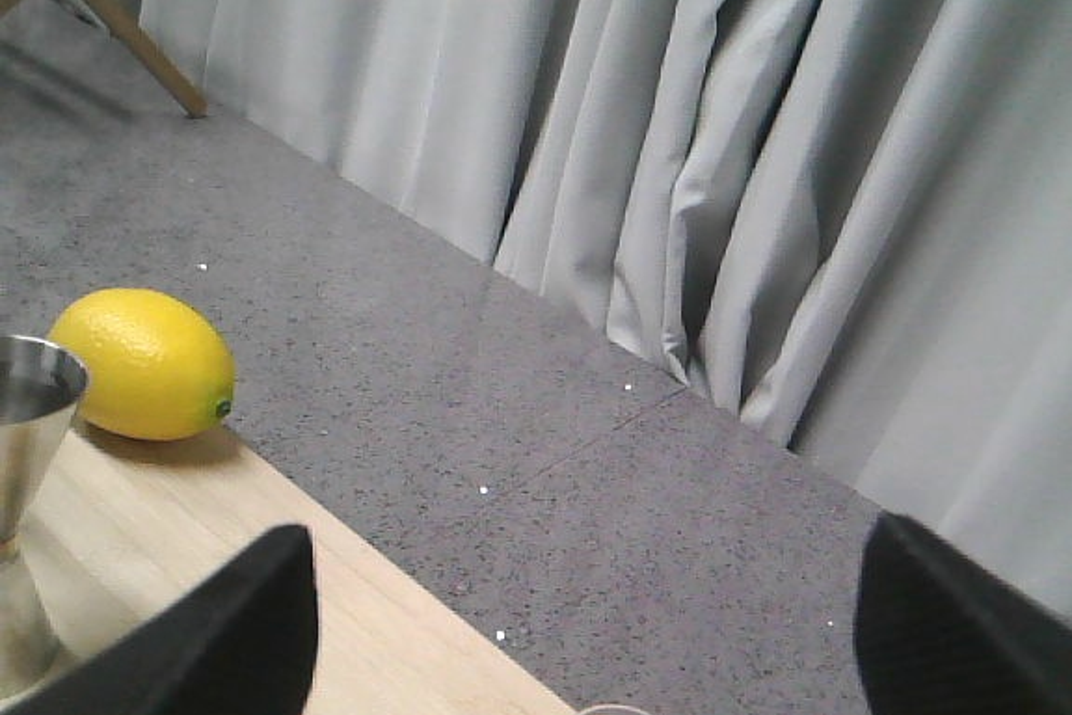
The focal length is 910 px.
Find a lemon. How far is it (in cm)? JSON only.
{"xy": [155, 356], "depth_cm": 39.9}
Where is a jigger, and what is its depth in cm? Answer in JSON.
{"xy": [43, 378], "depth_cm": 28.2}
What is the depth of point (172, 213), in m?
0.679
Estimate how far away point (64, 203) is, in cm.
64.2
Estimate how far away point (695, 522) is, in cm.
54.5
